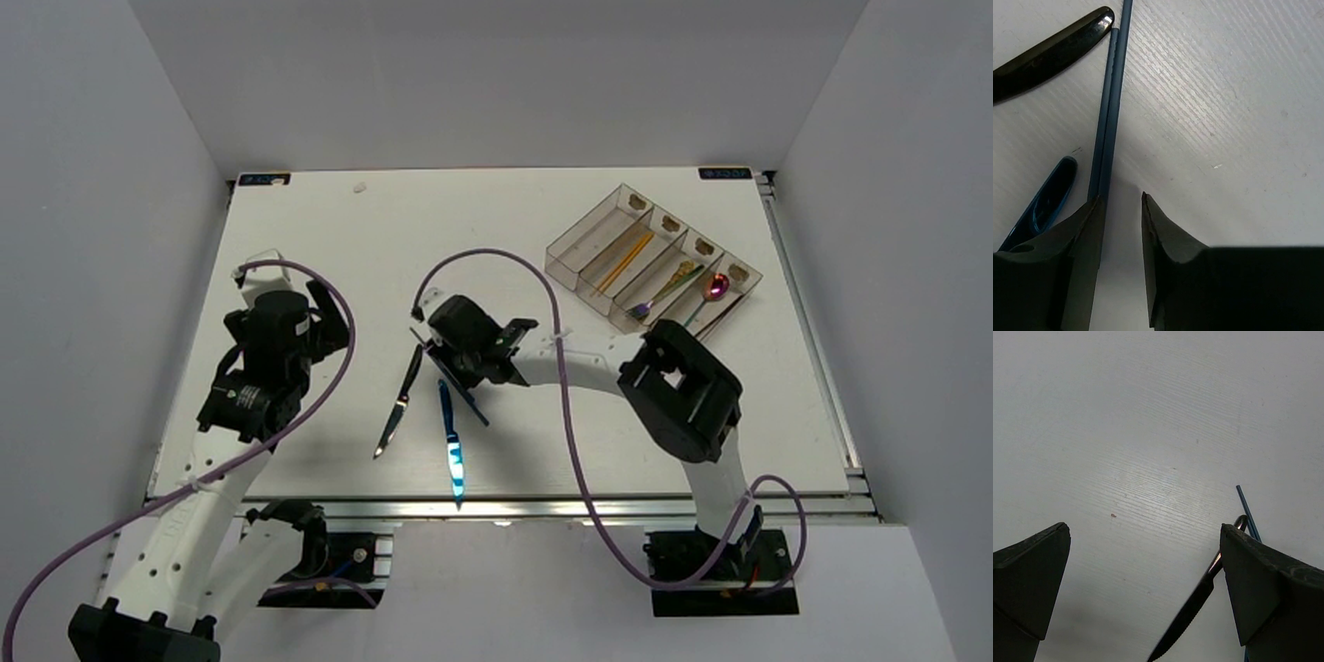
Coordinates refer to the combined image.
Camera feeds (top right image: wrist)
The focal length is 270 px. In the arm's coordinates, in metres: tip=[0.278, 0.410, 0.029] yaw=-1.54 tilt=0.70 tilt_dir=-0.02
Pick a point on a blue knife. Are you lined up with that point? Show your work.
Blue knife: at (1043, 200)
Where the gripper would land, going straight down: (1122, 193)
Offset right in the picture ~ -0.046 m
Offset up in the picture ~ -0.004 m
Picture right, in the arm's axes = (cos(yaw), sin(yaw)) = (cos(-1.54), sin(-1.54)) = (0.031, -1.000)
Picture up, in the arm's axes = (-sin(yaw), cos(yaw)) = (1.000, 0.031)
Move = offset right * picture right + offset up * picture up = -0.046 * (0.031, -1.000) + (-0.004) * (1.000, 0.031) = (-0.005, 0.046) m
Target = tip + move = (0.278, 0.410) + (-0.005, 0.046) = (0.273, 0.456) m
Length of the move = sqrt((-0.005)**2 + 0.046**2) = 0.046 m
Lined up (within 0.02 m)? 0.046 >= 0.02, so no
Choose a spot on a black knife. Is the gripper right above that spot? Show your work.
Black knife: at (1016, 64)
Where the gripper would land, going straight down: (1122, 193)
Offset right in the picture ~ -0.055 m
Offset up in the picture ~ 0.071 m
Picture right, in the arm's axes = (cos(yaw), sin(yaw)) = (cos(-1.54), sin(-1.54)) = (0.031, -1.000)
Picture up, in the arm's axes = (-sin(yaw), cos(yaw)) = (1.000, 0.031)
Move = offset right * picture right + offset up * picture up = -0.055 * (0.031, -1.000) + 0.071 * (1.000, 0.031) = (0.069, 0.057) m
Target = tip + move = (0.278, 0.410) + (0.069, 0.057) = (0.347, 0.467) m
Length of the move = sqrt(0.069**2 + 0.057**2) = 0.089 m
Lined up (within 0.02 m)? 0.089 >= 0.02, so no
